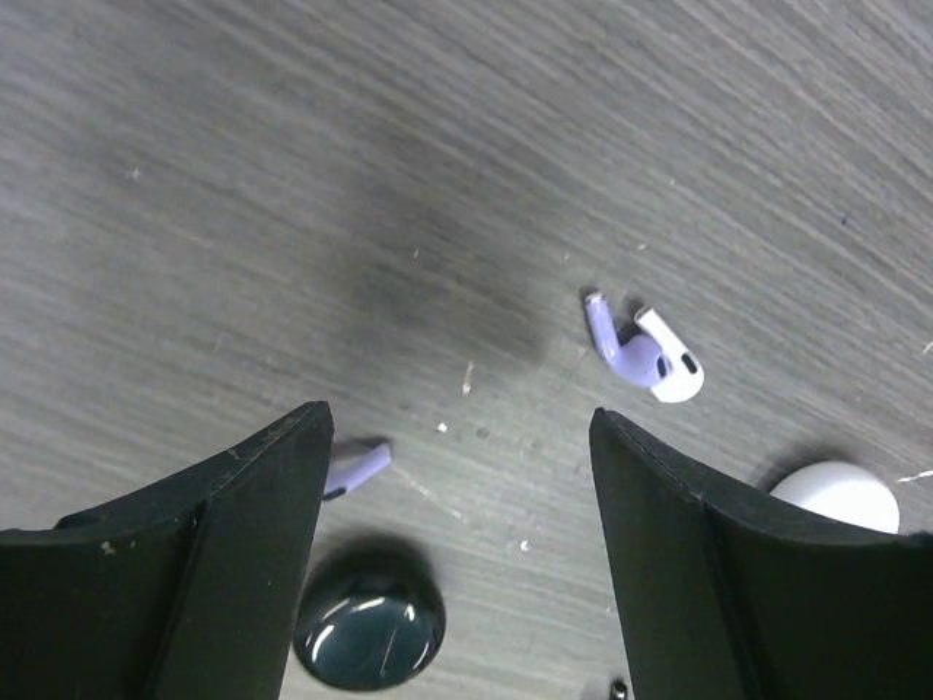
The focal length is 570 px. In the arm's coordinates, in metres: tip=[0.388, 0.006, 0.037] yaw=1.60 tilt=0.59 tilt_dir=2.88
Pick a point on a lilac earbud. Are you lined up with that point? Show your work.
Lilac earbud: pixel (639, 360)
Spot straight below the gripper: (444, 387)
Gap right in the image ≈ 0.054 m
Gap up in the image ≈ 0.010 m
Image right, in the arm's axes = (cos(yaw), sin(yaw)) = (cos(1.60), sin(1.60)) = (-0.029, 1.000)
Image up, in the arm's axes = (-sin(yaw), cos(yaw)) = (-1.000, -0.029)
Move = gap right · image right + gap up · image up = 0.054 · (-0.029, 1.000) + 0.010 · (-1.000, -0.029) = (-0.012, 0.054) m
New position = tip + move = (0.388, 0.006) + (-0.012, 0.054) = (0.376, 0.060) m
Length of the move = √((-0.012)² + 0.054²) = 0.055 m
Lined up (within 0.02 m)? 0.055 ≥ 0.02, so no
